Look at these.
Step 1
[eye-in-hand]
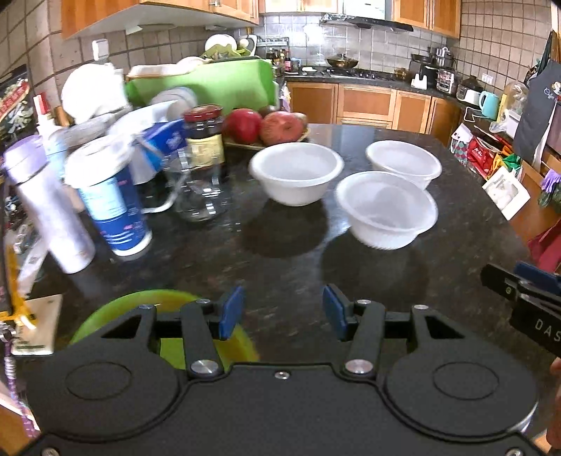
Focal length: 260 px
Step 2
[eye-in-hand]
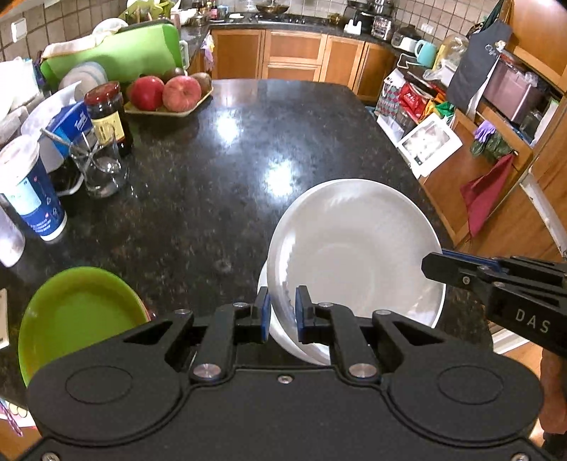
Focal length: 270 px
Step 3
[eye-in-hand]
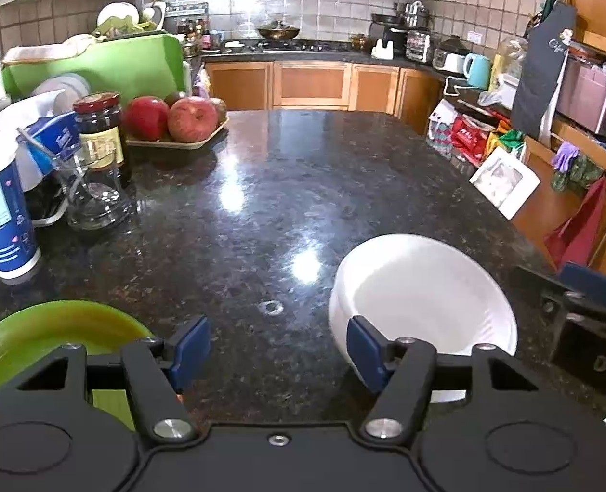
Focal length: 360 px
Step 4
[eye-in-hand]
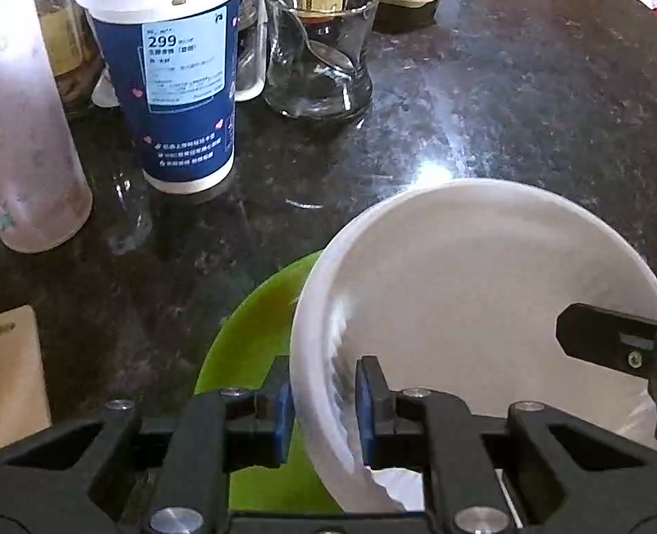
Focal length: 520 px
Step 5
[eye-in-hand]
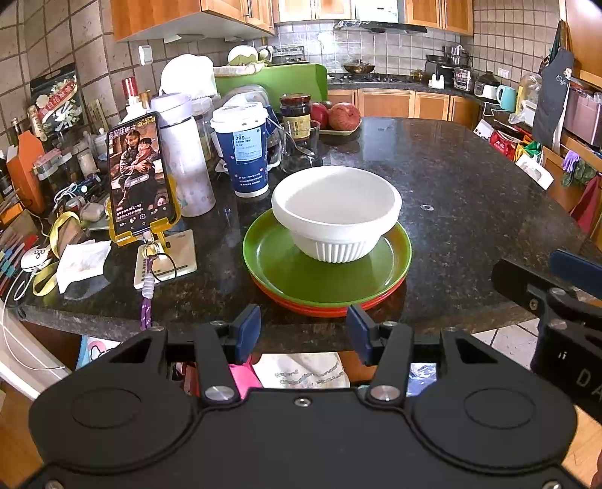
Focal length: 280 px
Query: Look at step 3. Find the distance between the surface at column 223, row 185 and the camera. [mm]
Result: 462
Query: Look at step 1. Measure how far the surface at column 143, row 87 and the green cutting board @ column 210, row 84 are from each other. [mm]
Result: 200
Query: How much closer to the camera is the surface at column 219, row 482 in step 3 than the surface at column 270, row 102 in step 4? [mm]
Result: 314
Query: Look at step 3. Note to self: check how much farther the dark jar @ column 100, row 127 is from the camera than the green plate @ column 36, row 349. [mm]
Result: 159
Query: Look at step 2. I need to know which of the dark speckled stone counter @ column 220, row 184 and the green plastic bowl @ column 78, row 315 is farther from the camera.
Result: dark speckled stone counter
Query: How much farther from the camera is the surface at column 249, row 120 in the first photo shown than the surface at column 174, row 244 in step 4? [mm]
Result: 211
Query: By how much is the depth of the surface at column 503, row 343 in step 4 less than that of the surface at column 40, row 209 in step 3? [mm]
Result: 167
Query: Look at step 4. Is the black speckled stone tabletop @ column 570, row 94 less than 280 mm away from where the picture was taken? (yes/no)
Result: no
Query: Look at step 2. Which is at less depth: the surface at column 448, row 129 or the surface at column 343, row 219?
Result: surface at column 343, row 219
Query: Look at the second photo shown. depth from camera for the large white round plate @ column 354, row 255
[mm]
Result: 196
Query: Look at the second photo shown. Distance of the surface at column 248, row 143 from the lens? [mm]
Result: 439
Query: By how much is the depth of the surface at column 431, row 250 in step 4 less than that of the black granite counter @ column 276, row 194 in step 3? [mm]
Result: 286
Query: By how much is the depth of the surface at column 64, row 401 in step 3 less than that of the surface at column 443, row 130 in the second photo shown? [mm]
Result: 1300
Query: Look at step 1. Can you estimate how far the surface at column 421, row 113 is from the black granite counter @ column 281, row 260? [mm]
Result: 2739
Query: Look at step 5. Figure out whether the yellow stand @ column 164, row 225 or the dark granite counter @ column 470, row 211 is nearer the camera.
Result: yellow stand
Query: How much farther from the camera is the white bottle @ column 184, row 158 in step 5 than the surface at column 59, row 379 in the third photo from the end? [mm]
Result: 292
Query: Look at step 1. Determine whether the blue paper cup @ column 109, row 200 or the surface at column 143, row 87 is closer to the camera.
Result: blue paper cup @ column 109, row 200
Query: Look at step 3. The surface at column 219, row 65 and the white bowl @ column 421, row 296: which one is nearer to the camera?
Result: white bowl @ column 421, row 296
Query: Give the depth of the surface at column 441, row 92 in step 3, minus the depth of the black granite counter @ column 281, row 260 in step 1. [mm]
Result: 2289
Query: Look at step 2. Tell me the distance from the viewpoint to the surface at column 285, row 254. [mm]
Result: 157
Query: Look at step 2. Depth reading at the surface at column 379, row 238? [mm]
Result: 190
